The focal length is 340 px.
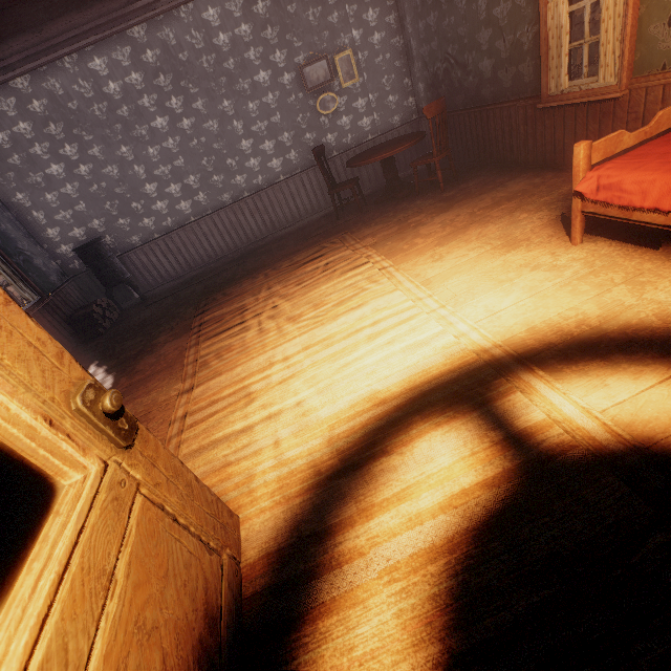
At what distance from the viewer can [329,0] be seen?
18.9ft

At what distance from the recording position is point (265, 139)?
255 inches

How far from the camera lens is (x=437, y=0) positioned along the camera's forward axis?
508cm

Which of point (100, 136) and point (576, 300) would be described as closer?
point (576, 300)

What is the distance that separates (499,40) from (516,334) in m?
4.48

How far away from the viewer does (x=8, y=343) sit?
1027 mm

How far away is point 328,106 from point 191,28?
2.51 meters

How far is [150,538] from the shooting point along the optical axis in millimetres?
1210

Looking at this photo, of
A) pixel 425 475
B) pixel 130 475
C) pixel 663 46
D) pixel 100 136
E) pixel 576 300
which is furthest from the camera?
pixel 100 136

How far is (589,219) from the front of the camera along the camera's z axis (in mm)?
3152

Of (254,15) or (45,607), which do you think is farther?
(254,15)

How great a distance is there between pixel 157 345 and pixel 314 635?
13.4ft

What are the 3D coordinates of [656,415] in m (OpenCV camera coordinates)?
(1.52, 0.38, 1.59)

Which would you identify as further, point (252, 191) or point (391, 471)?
point (252, 191)

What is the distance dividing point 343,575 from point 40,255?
25.2 ft

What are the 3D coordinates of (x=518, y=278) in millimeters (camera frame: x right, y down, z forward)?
(1543, -482, 2830)

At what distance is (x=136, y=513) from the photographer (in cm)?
120

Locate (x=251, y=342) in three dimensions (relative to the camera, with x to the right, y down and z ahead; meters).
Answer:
(-0.89, 0.07, 3.55)

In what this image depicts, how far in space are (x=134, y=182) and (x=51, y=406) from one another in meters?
6.69

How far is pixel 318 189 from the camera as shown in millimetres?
7109

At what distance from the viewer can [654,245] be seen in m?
2.54

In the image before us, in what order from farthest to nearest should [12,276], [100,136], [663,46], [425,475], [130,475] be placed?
[100,136], [12,276], [663,46], [425,475], [130,475]

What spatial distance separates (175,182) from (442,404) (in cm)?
667
